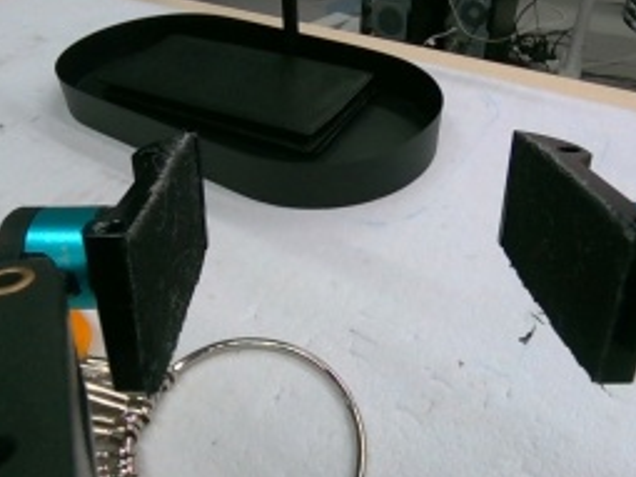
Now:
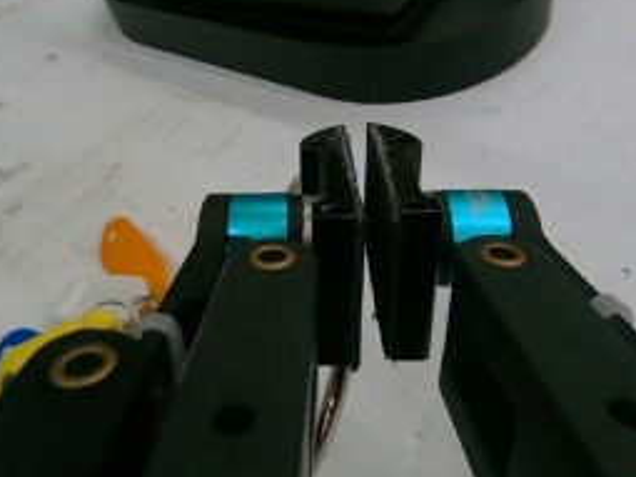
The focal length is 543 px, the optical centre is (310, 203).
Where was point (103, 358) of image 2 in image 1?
on the gripper
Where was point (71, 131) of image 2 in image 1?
[9, 197]
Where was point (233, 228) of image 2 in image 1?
moved
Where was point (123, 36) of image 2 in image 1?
[72, 117]
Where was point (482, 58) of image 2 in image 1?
[375, 180]
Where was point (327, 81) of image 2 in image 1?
[248, 183]
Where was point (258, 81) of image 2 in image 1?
hidden
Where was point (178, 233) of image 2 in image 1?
hidden
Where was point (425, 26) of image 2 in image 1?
[336, 146]
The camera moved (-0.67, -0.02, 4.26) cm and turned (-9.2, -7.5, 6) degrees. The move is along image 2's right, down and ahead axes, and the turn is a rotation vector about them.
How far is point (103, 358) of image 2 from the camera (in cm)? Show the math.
Match in image 1: it moves with the camera, so can't triangulate
Estimated depth: about 6.1 cm
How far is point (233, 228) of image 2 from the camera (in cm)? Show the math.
Match in image 1: it moved, so can't triangulate
Estimated depth: about 9.4 cm
